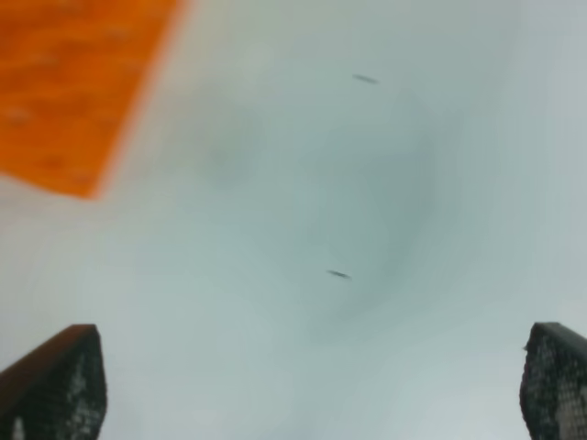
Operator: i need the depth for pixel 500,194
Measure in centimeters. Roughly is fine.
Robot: Close to 37 cm.
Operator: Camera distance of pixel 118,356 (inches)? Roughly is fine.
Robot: About 14 in.
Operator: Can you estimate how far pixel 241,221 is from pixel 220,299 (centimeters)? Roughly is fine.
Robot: Just about 5 cm.
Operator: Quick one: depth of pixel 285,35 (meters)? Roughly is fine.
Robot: 0.37 m from the camera.
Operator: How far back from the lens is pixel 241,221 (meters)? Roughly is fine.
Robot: Depth: 0.36 m.
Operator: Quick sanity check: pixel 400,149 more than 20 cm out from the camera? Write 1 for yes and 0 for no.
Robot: 1
